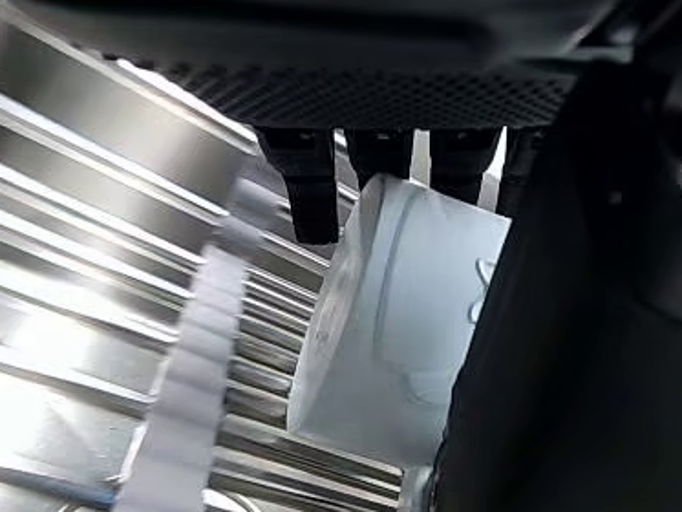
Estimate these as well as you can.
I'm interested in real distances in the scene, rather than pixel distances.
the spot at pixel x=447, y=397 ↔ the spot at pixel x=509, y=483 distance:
0.044m
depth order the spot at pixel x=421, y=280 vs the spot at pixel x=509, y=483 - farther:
the spot at pixel x=421, y=280
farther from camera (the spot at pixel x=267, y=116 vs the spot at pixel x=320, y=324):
the spot at pixel x=320, y=324
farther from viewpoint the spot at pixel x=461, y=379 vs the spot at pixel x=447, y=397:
the spot at pixel x=447, y=397
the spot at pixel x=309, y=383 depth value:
0.109m
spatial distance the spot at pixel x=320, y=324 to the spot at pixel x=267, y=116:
0.048m
